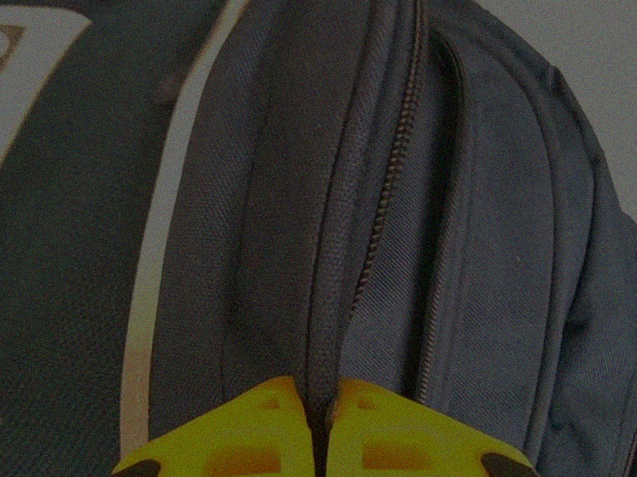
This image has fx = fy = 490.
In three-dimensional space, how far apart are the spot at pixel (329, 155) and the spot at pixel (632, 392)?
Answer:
Around 14.2 centimetres, point to point.
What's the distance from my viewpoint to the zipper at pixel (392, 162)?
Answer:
9.2 centimetres from the camera.
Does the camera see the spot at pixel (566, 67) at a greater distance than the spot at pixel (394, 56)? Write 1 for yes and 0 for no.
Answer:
1
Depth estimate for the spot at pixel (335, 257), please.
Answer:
About 8.3 centimetres.
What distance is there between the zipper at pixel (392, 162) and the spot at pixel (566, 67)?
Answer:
I get 19.2 centimetres.
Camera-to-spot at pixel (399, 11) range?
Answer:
9.4 centimetres from the camera.
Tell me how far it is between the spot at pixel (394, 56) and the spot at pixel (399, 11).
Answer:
I get 1.0 centimetres.
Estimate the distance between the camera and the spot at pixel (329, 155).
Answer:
Approximately 8.7 centimetres.
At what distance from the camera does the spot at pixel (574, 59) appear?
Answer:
23.5 centimetres.
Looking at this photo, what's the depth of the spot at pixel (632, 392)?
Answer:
16.2 centimetres or so.
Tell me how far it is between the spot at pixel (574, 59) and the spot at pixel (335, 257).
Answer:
Close to 21.5 centimetres.
